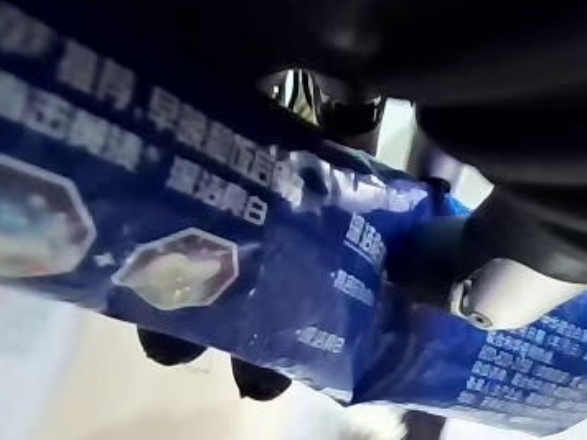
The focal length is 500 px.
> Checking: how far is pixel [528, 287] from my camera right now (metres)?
0.086 meters
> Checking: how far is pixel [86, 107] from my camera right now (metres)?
0.073 meters
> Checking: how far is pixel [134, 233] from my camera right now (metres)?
0.084 meters
